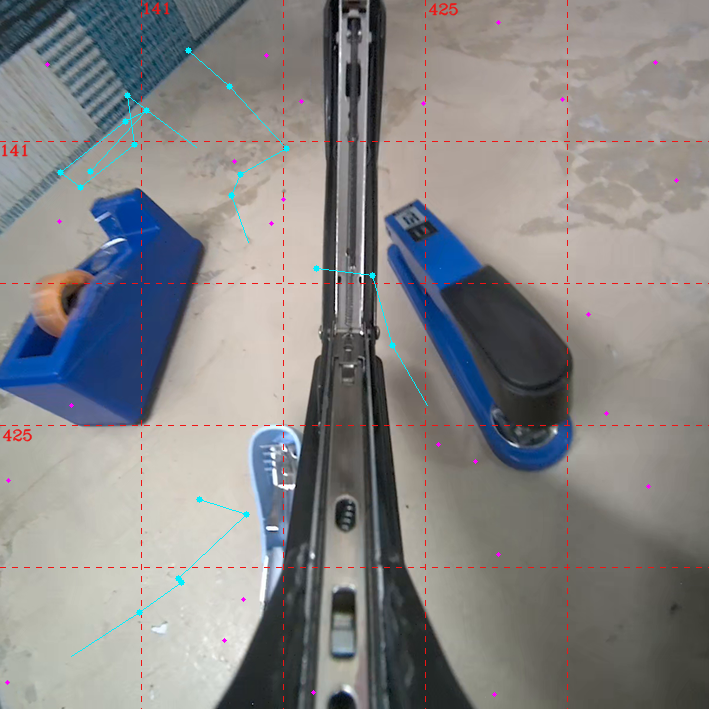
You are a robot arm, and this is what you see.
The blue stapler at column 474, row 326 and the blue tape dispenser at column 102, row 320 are 21.6 cm apart.
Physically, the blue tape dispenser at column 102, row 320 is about 15.2 cm in length.
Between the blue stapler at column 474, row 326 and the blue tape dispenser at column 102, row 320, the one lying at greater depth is the blue tape dispenser.
